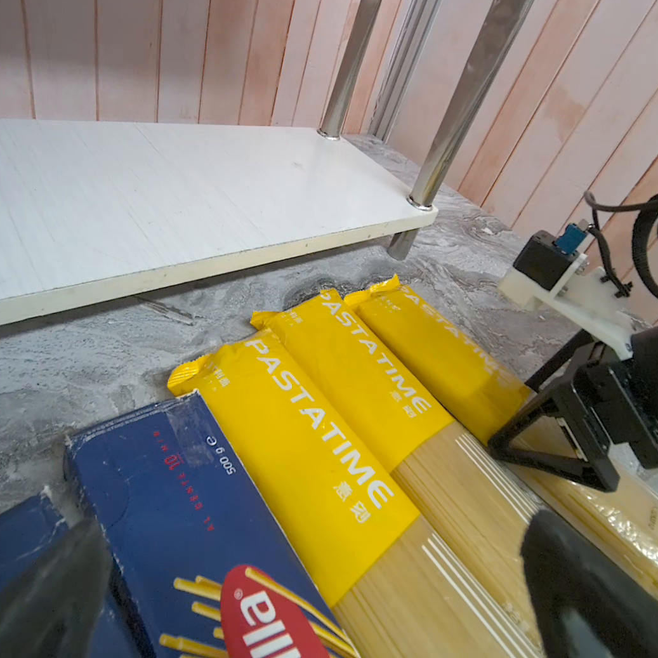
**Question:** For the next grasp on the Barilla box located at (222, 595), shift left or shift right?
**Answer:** left

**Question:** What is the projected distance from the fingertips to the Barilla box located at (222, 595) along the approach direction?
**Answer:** 4 centimetres

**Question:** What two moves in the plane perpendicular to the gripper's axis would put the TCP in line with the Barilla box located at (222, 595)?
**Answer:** left by 4 centimetres / down by 9 centimetres

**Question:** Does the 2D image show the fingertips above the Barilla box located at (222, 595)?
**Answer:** yes

